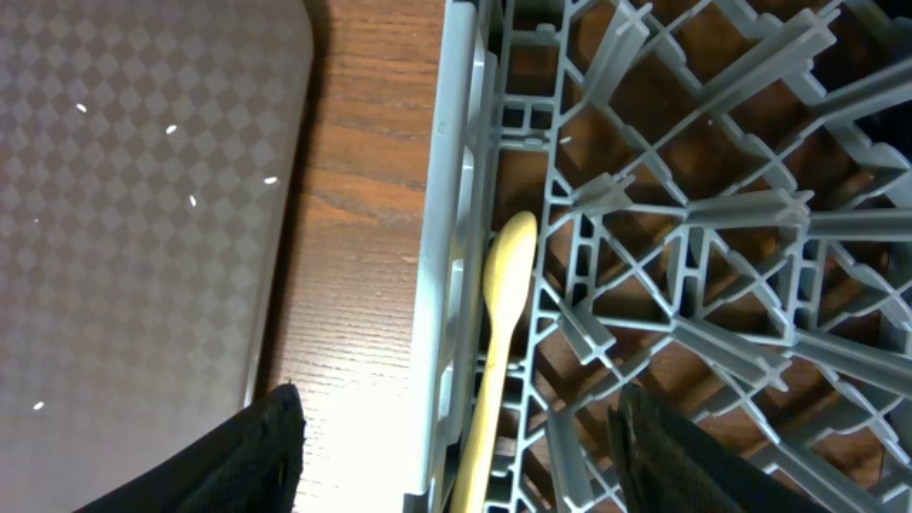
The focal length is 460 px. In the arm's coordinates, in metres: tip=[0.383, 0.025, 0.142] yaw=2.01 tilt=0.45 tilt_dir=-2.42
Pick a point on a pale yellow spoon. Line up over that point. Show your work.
Pale yellow spoon: pixel (510, 257)
Where the gripper would land: (487, 329)
Error right in the picture ≈ 0.011 m
Error up in the picture ≈ 0.033 m
Picture right, in the arm's axes = (cos(yaw), sin(yaw)) = (cos(2.01), sin(2.01)) = (-0.425, 0.905)
Picture up, in the arm's axes = (-sin(yaw), cos(yaw)) = (-0.905, -0.425)
Move = error right · picture right + error up · picture up = 0.011 · (-0.425, 0.905) + 0.033 · (-0.905, -0.425) = (-0.035, -0.004) m
Goal = tip + move = (0.383, 0.025) + (-0.035, -0.004) = (0.348, 0.021) m
Length of the move = √((-0.035)² + (-0.004)²) = 0.035 m
Lined up before moving (within 0.02 m)? 0.035 ≥ 0.02, so no
